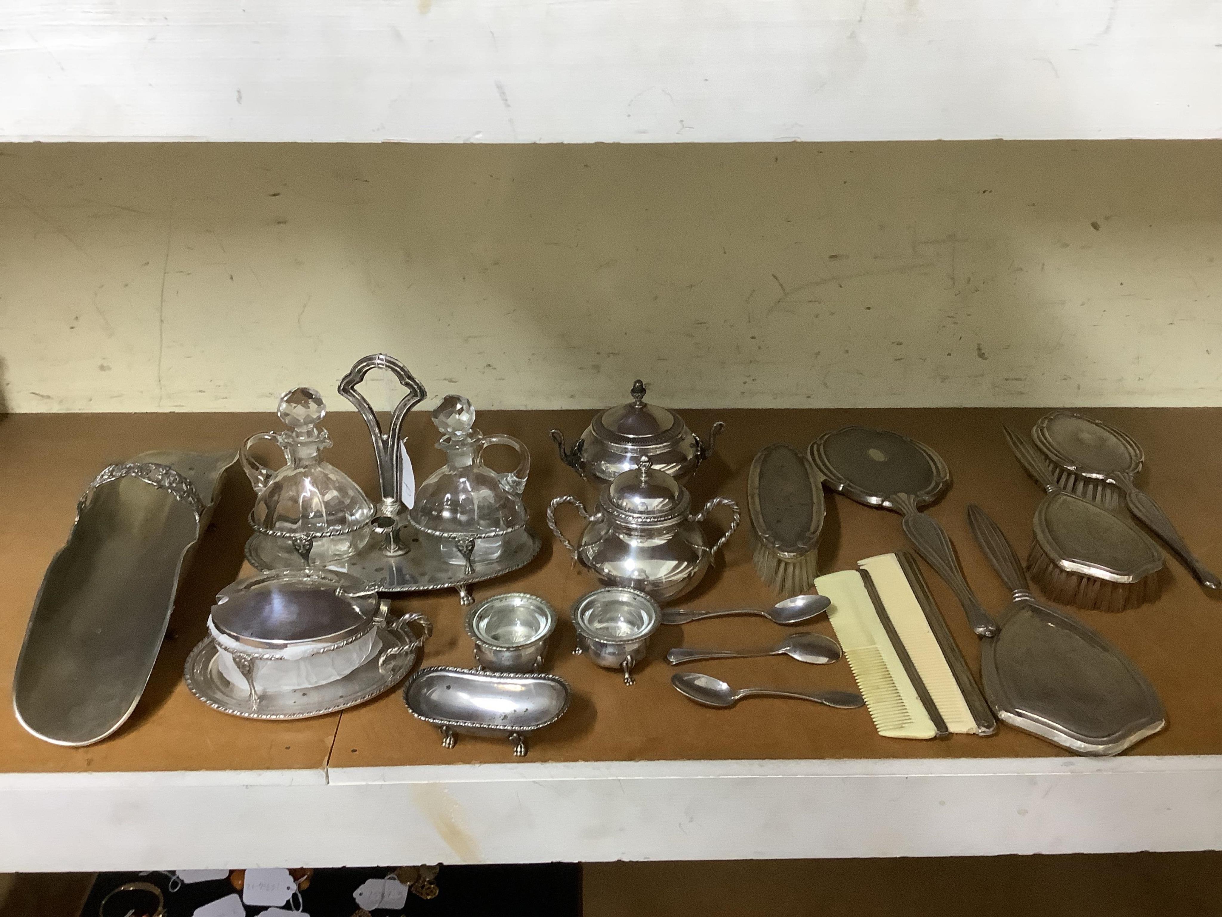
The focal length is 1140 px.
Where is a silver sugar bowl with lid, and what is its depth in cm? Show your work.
Pixel: (645, 533)
Edge pixels: (548, 521), (723, 543)
Size in the image = √((723 - 548)² + (543 - 521)²) = 176 px
Physical size ≈ 13.2 cm
Distance = focal length · physical size / size in the image = 1140 · 13.2 / 176 = 85.5 cm
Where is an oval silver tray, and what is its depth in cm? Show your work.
Pixel: (404, 565)
Edge pixels: (246, 558), (527, 563)
Size in the image = √((527 - 246)² + (563 - 558)²) = 281 px
Physical size ≈ 21.9 cm
Distance = focal length · physical size / size in the image = 1140 · 21.9 / 281 = 88.8 cm
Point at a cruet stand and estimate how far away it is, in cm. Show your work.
Pixel: (390, 520)
Edge pixels: (339, 388), (463, 603)
Size in the image = √((463 - 339)² + (603 - 388)²) = 248 px
Physical size ≈ 19.4 cm
Distance = focal length · physical size / size in the image = 1140 · 19.4 / 248 = 89.2 cm
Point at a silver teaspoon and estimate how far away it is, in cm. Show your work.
Pixel: (730, 696)
Edge pixels: (671, 681), (864, 701)
Size in the image = √((864 - 671)² + (701 - 681)²) = 194 px
Physical size ≈ 13.1 cm
Distance = focal length · physical size / size in the image = 1140 · 13.1 / 194 = 77.0 cm
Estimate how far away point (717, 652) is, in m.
0.810
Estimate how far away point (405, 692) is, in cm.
76.9
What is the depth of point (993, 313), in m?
1.071
